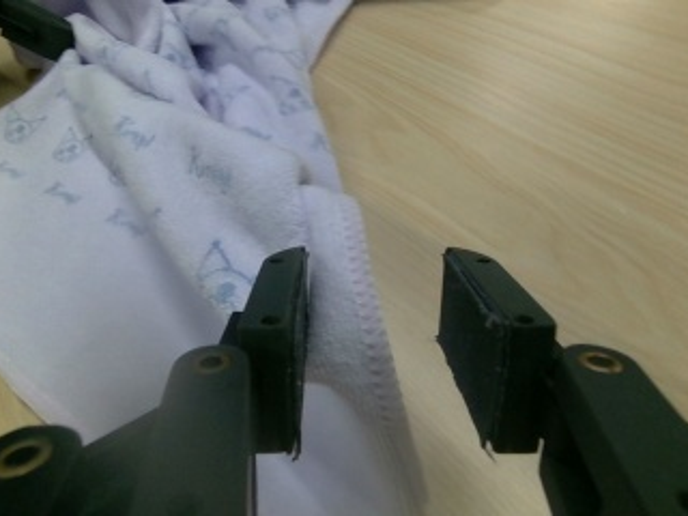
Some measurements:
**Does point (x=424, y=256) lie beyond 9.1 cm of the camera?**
Yes

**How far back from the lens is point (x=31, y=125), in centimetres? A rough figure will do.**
27 cm

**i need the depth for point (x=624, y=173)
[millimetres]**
200 mm

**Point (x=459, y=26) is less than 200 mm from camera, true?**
No

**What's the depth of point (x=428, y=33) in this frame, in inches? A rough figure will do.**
11 in

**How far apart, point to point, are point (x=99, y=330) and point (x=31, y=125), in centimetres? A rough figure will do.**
16 cm

